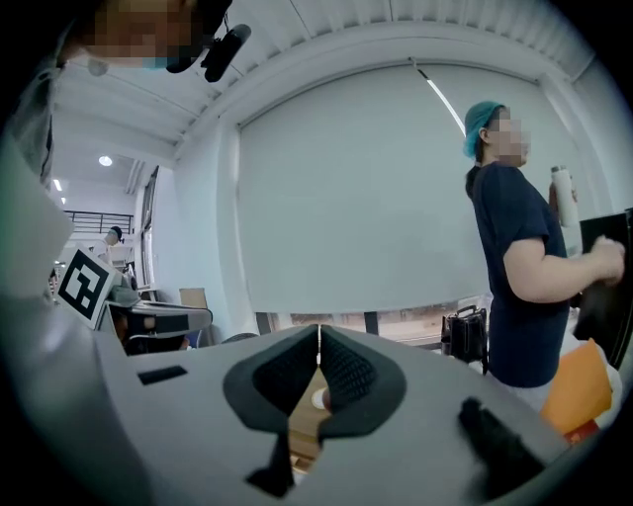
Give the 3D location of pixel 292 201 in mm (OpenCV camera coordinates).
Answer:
(-187, -355, 968)

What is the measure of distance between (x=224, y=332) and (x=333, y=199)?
4.292 ft

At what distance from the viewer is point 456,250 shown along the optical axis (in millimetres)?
633

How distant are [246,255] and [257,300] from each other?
0.375 metres

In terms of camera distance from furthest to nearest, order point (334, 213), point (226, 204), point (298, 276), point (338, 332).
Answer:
1. point (226, 204)
2. point (298, 276)
3. point (334, 213)
4. point (338, 332)

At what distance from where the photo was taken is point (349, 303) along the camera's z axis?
2.786 feet

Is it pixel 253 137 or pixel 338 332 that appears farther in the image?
pixel 253 137

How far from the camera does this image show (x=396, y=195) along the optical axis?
740mm

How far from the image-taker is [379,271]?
30.93 inches

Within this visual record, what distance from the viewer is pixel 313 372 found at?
95mm

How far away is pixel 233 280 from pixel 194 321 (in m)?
1.062

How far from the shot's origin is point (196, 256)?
1121 millimetres

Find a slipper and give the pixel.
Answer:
(318,398)

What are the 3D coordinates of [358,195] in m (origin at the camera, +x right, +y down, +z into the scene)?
(0.224, -0.338, 0.813)

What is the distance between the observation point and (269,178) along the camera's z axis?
1037 millimetres

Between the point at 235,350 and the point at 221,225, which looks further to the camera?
the point at 221,225

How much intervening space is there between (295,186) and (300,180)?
0.172 feet

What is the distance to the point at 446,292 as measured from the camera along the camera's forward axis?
0.653 metres
